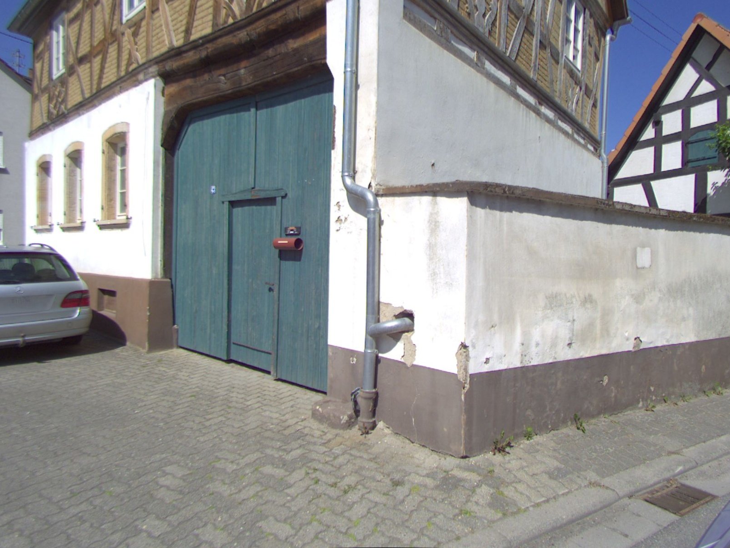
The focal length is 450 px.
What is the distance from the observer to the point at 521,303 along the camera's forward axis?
11.6 ft

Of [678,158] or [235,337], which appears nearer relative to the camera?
[235,337]

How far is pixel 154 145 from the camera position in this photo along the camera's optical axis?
22.0ft

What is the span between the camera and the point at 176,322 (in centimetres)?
688

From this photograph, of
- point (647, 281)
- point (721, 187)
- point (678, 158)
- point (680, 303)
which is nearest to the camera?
point (647, 281)

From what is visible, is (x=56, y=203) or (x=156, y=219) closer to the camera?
(x=156, y=219)

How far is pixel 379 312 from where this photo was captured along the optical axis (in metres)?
3.83

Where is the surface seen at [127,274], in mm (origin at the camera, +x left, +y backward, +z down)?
(3679, -7251, 1)

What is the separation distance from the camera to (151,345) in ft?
21.6

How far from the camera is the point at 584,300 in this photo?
3849 mm

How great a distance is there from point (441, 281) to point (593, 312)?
61.3 inches

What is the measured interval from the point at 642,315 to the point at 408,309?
2.39 metres

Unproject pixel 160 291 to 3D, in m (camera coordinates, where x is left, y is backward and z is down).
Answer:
(2.95, -6.73, 0.24)

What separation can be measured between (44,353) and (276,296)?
11.6ft

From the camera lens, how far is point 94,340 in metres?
7.26

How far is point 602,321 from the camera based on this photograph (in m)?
3.97

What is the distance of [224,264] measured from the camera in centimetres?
604

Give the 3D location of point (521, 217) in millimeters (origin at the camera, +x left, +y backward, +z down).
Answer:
(-1252, -3546, -432)

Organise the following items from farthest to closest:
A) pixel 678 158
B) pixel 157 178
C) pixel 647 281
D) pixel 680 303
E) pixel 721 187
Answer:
1. pixel 678 158
2. pixel 721 187
3. pixel 157 178
4. pixel 680 303
5. pixel 647 281

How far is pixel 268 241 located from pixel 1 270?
3.42 meters

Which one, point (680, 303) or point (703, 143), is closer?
point (680, 303)

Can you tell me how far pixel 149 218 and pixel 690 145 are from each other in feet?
33.7

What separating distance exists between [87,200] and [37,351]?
10.3 feet
